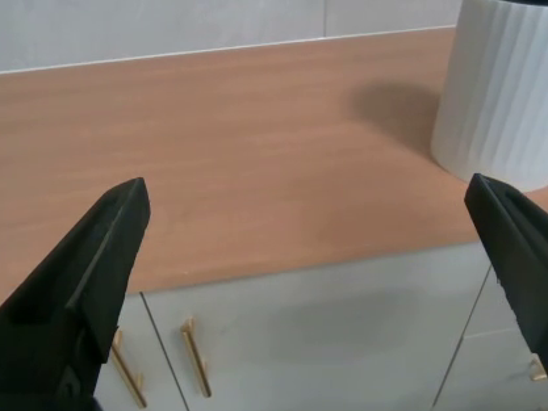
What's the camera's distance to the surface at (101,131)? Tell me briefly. Its depth is about 61.0 centimetres.
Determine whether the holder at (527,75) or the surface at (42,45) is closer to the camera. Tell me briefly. That would be the holder at (527,75).
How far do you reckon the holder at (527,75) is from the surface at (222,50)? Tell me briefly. Close to 59.7 centimetres.
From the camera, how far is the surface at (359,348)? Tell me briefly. Depth: 55.9 centimetres.
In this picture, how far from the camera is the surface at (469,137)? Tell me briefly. 46.1 centimetres or so.
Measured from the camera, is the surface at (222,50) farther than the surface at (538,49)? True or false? true
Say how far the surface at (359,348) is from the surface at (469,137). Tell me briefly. Roughly 30.0 centimetres.
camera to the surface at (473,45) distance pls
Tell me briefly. Close to 42.3 centimetres.
